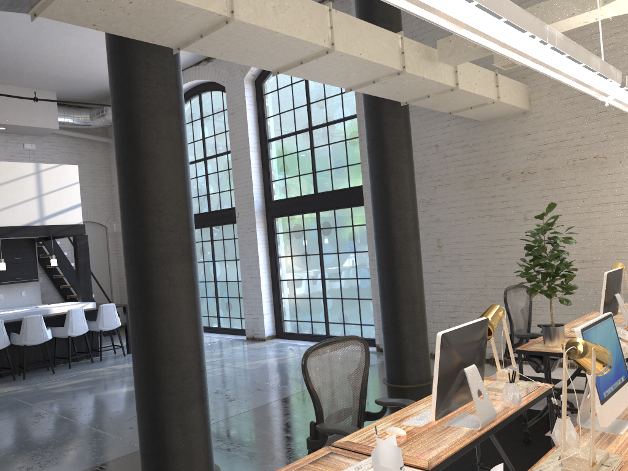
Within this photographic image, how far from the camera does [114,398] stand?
6601mm

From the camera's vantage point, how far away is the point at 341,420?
129 inches

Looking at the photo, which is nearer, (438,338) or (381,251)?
(438,338)

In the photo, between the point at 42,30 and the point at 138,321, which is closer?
the point at 138,321

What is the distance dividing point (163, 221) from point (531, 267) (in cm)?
271

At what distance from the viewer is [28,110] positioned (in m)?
11.4

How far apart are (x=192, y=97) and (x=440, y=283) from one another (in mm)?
6882

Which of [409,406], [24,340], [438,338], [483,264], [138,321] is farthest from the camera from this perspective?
[24,340]

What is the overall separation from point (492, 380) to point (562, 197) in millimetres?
3548

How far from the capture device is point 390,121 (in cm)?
606

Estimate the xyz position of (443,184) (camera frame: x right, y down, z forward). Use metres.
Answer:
(1.71, -0.79, 7.17)

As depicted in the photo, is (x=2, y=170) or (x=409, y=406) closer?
(x=409, y=406)

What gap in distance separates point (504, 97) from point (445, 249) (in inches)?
85.2

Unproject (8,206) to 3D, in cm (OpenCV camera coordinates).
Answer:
(-518, -64, 923)

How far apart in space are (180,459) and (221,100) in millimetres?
8251

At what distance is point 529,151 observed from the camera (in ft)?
20.9

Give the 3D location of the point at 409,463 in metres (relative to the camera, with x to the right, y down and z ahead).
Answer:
(0.39, 0.90, 2.23)

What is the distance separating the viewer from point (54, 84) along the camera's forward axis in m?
11.3

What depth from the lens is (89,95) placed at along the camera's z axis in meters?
12.2

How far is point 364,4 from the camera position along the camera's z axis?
20.1 feet

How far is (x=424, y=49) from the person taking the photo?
4692mm

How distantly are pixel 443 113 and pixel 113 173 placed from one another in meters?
9.05

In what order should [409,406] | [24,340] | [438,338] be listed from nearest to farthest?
[438,338], [409,406], [24,340]
